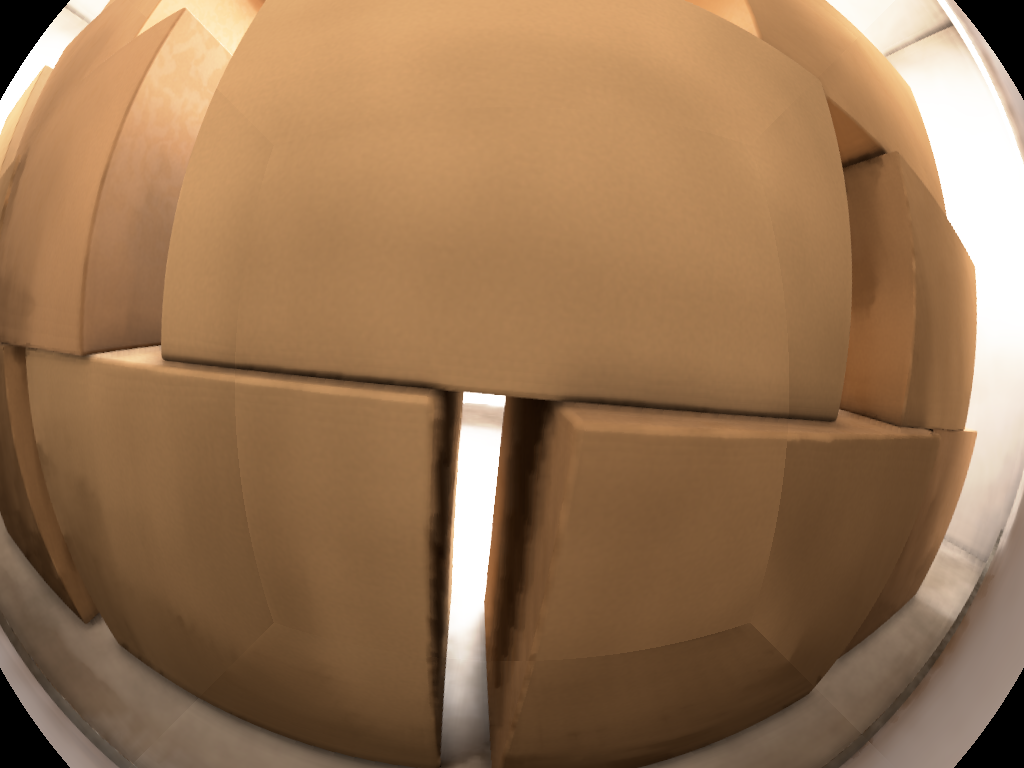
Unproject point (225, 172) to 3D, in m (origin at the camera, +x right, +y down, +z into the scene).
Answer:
(-0.235, -0.174, 0.184)

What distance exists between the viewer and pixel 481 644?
60.9cm

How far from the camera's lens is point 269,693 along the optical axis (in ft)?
0.817

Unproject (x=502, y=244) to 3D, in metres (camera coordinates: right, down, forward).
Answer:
(-0.006, -0.091, 0.217)

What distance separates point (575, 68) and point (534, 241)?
0.161m

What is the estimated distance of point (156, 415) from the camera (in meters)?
0.190

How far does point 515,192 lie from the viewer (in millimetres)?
212

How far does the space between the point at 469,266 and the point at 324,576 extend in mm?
258

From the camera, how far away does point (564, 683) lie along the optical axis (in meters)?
0.227

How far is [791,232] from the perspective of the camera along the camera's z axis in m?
0.231

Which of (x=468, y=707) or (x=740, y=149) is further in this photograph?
(x=468, y=707)

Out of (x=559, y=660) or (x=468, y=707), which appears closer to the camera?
(x=559, y=660)

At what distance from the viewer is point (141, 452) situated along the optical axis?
0.193 m

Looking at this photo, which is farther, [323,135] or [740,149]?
[740,149]

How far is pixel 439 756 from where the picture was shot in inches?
11.76

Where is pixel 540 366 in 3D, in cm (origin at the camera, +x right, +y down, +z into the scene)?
(1.9, -1.2, 23.2)

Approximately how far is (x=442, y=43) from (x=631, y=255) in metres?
0.232

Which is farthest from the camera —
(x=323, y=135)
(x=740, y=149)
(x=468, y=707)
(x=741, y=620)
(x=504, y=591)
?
(x=468, y=707)

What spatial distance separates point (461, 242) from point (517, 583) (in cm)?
31.2

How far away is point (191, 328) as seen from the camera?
0.202 m

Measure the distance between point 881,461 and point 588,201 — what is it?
0.416 m

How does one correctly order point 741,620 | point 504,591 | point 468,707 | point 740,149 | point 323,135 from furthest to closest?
point 468,707
point 504,591
point 741,620
point 740,149
point 323,135

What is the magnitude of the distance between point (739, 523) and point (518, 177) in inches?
11.62
